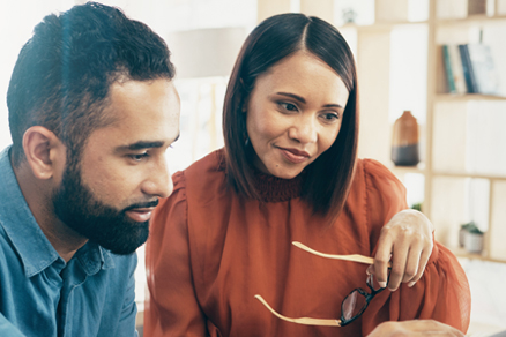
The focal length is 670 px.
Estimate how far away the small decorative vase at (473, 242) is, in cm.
378.7
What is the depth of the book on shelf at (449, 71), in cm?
366.6
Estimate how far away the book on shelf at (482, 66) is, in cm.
373.4
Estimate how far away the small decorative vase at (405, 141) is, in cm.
387.5
